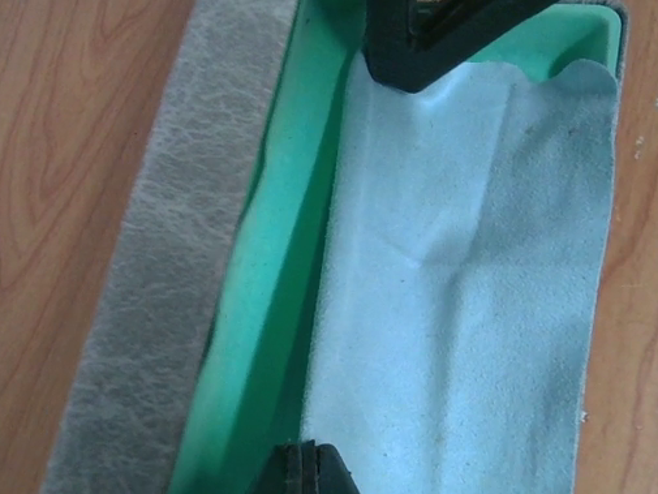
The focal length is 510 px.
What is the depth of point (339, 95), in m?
0.148
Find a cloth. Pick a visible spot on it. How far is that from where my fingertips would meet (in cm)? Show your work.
Where the fingertips would meet: pixel (301, 477), depth ≈ 9.5 cm
Cloth: pixel (471, 214), depth ≈ 13.8 cm
Ahead = object depth − fingertip depth = 13.8 − 9.5 = 4.3 cm
Right of the fingertips ≈ 4.7 cm
Down from the fingertips ≈ -5.6 cm
Total distance = √(ahead² + right² + down²) = √(4.3² + 4.7² + (-5.6)²) = 8.5 cm
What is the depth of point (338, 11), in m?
0.140
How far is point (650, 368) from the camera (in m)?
0.125
